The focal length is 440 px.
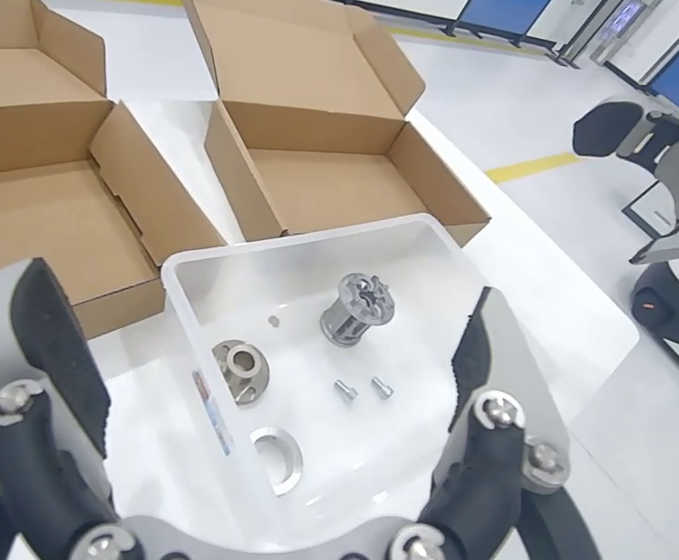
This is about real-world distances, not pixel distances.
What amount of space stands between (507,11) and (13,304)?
168.90 inches

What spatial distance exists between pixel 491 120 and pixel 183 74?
176.3 centimetres

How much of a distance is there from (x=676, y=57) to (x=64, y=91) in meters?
5.46

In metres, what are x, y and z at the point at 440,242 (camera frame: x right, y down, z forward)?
(0.100, -0.038, 0.468)

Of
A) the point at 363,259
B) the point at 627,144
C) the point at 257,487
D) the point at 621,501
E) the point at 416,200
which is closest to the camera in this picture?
the point at 257,487

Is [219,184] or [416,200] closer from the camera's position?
[219,184]

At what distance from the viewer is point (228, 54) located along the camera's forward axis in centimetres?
53.1

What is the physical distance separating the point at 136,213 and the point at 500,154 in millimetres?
2271

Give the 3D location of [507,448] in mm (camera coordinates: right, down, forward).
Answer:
(29, 30, 83)

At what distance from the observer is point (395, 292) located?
524 mm

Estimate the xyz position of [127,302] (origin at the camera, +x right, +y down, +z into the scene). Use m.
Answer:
(-0.161, 0.017, 0.311)

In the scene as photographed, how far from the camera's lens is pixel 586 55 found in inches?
184.95

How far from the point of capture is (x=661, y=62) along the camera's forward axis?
433.2cm

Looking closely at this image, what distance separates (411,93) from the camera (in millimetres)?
670

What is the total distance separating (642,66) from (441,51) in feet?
8.55

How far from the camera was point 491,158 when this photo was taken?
229.0 cm

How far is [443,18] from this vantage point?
10.546 ft

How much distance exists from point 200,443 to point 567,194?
2.48 m

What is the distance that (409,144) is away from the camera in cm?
67.2

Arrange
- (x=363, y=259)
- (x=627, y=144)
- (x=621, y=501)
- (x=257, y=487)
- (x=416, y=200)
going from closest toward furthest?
(x=257, y=487)
(x=627, y=144)
(x=363, y=259)
(x=416, y=200)
(x=621, y=501)

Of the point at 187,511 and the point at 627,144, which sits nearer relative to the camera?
the point at 187,511

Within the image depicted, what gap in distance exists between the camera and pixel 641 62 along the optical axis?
4.43m

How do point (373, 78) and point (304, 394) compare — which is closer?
point (304, 394)
